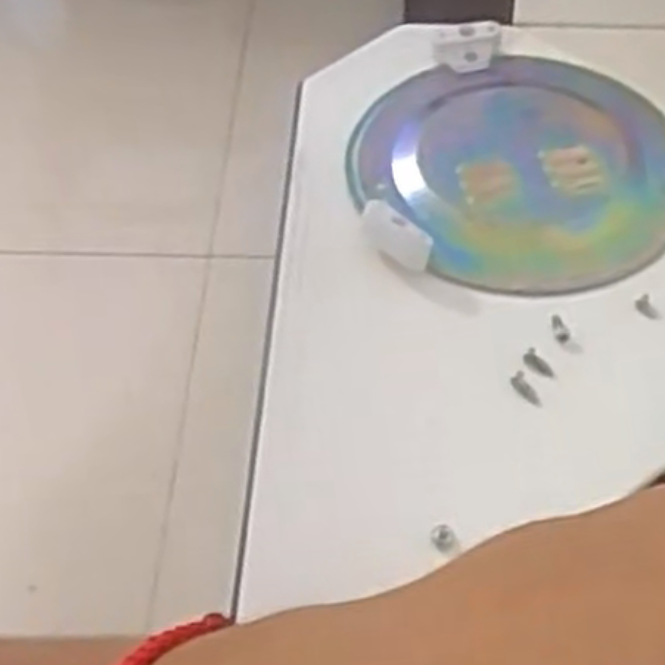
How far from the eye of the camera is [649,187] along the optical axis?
491 mm

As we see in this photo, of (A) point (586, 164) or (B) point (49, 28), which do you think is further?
(B) point (49, 28)

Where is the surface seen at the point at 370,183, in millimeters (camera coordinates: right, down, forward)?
(17, -67, 501)

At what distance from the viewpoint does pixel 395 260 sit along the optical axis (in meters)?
0.465

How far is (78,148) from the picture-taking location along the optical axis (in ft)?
6.726

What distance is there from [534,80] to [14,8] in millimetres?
1573

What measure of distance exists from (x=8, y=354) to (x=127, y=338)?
149 millimetres

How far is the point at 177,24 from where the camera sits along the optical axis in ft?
6.140

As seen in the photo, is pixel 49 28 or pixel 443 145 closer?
pixel 443 145

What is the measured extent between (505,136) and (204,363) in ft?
2.991

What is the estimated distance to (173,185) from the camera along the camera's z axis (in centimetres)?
206.2

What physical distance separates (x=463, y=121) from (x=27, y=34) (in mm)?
1594

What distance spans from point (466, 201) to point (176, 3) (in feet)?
4.826

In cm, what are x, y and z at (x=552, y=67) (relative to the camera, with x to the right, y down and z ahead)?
(10.9, -13.1, 54.6)

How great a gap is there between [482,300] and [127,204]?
170.8cm

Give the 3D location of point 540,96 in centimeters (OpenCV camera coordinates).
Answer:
(9.9, -11.3, 52.9)

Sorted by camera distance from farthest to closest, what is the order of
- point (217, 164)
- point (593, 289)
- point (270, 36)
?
point (217, 164)
point (270, 36)
point (593, 289)

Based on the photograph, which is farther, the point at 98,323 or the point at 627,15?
the point at 98,323

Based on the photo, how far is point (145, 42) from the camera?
75.27 inches

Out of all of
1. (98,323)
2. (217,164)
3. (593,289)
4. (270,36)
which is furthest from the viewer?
(217,164)

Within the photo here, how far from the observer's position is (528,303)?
457 millimetres

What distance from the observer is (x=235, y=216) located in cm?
205.7

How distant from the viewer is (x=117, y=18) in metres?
1.888
